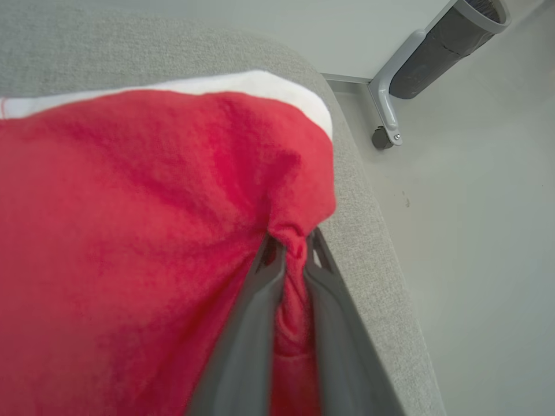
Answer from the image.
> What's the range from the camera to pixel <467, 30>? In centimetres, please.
67.8 cm
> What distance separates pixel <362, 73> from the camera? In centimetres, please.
73.3 cm
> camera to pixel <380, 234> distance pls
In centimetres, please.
21.4 cm
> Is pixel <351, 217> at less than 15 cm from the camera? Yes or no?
no
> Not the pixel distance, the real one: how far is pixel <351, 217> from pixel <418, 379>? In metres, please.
0.117 m
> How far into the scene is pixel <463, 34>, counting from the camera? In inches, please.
27.1 in
